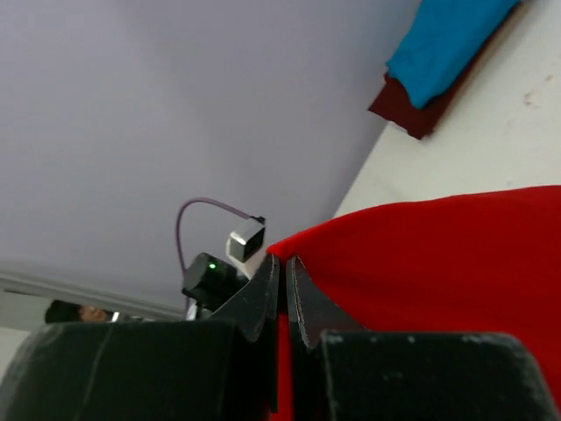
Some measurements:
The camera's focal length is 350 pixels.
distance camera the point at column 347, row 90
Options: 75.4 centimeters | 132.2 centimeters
75.4 centimeters
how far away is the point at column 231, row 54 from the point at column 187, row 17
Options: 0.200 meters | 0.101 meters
0.101 meters
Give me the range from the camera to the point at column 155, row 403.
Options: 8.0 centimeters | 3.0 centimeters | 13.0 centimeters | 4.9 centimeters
3.0 centimeters
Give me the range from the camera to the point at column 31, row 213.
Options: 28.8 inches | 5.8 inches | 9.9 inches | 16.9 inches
28.8 inches
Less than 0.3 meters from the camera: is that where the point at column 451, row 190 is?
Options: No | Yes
No
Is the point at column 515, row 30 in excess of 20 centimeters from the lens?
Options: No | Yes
Yes
